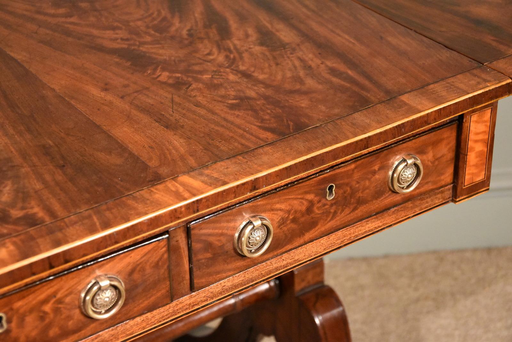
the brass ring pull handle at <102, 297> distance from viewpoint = 103.2 cm
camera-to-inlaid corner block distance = 121.5 cm
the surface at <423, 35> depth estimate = 125.7 cm
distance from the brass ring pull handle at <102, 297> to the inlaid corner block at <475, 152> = 47.0 cm
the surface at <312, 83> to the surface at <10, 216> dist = 37.1 cm
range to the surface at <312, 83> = 116.2 cm
